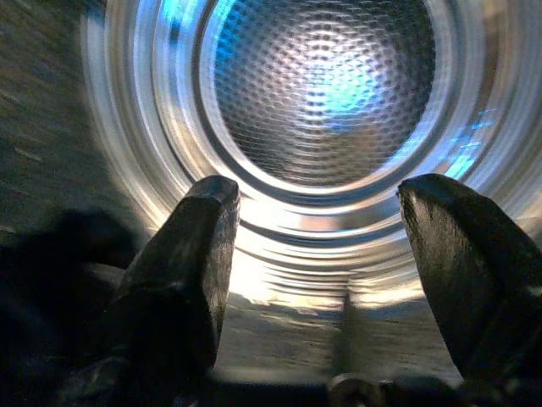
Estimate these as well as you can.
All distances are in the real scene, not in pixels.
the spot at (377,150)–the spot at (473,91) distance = 13.1 centimeters.
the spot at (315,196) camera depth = 49.3 centimeters.
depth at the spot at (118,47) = 43.4 centimeters.
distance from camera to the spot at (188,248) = 6.1 centimeters.
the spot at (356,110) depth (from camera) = 44.8 centimeters.
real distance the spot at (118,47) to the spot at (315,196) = 32.7 centimeters.
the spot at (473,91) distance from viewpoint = 40.6 centimeters.
